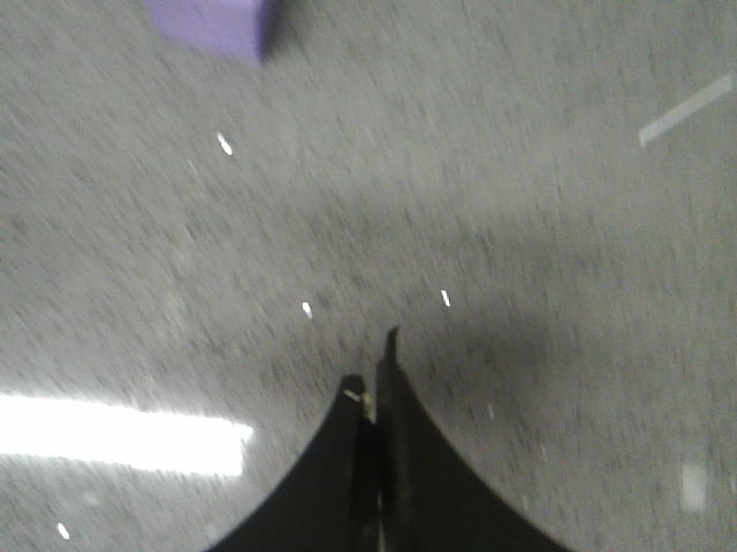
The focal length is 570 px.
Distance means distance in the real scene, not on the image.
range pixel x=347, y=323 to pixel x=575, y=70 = 22.5 cm
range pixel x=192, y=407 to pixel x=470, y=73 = 26.1 cm
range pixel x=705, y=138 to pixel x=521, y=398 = 21.8 cm
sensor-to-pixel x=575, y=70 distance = 37.6 cm
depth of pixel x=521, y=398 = 33.1 cm
